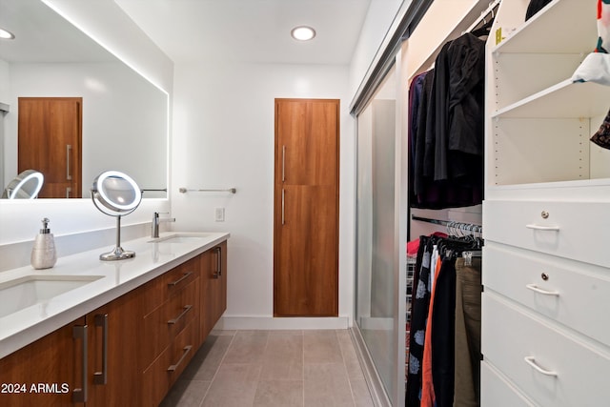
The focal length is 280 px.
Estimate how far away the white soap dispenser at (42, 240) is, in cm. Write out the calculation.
Edge pixels: (44, 217), (43, 269)
Real size ≈ 22.4 cm
Size in the image = √((44 − 43)² + (269 − 217)²) = 52 px
Distance from the camera = focal length × real size / size in the image = 280 × 22.4 / 52 = 120.6 cm
